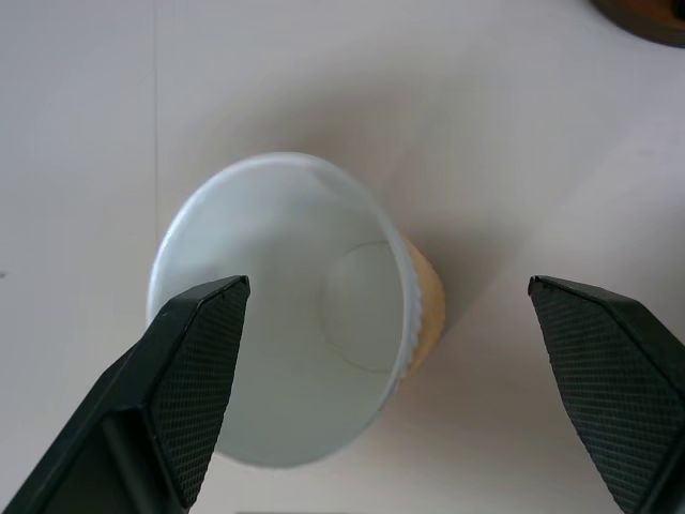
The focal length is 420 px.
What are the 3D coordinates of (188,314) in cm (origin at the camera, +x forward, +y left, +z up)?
(7.3, 2.7, -1.0)

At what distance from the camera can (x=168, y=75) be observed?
234 millimetres

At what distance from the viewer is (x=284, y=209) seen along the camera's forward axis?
0.403 feet

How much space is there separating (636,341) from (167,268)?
3.98 inches

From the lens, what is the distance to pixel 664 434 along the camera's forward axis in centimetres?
6.1

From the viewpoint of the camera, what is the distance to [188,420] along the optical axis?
0.069 m

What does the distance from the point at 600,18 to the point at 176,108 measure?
0.202 m

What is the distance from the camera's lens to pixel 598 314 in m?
0.076

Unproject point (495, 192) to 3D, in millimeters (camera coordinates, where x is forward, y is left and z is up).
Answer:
(159, -58, 25)

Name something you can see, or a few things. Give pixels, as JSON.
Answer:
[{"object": "cup", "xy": [310, 364]}]

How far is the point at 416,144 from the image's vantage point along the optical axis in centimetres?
17.3

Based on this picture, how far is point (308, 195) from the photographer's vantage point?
11.7 centimetres

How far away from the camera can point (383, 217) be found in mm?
95

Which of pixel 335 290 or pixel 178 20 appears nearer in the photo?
pixel 335 290

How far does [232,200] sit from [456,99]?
4.16 inches

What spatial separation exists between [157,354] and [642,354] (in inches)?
2.96

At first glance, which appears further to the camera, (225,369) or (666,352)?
(225,369)
